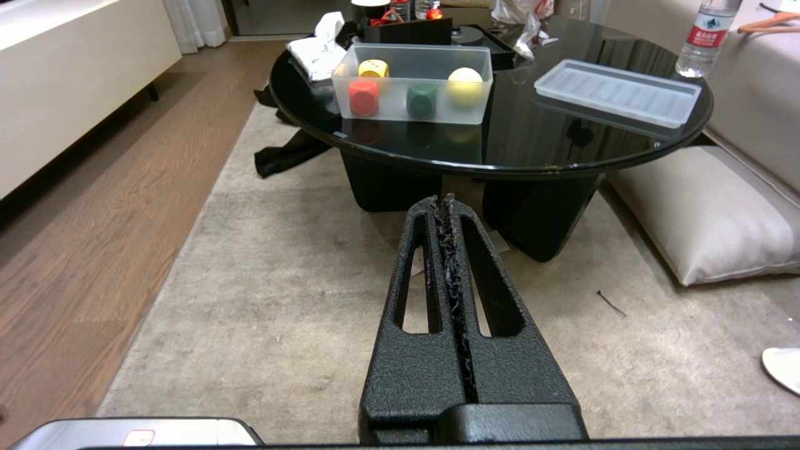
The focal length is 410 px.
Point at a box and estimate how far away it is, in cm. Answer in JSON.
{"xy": [387, 97], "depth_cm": 66.5}
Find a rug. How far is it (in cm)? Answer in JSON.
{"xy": [251, 350], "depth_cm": 82.8}
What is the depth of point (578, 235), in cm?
107.1
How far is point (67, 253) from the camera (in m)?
1.058
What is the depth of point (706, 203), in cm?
97.0
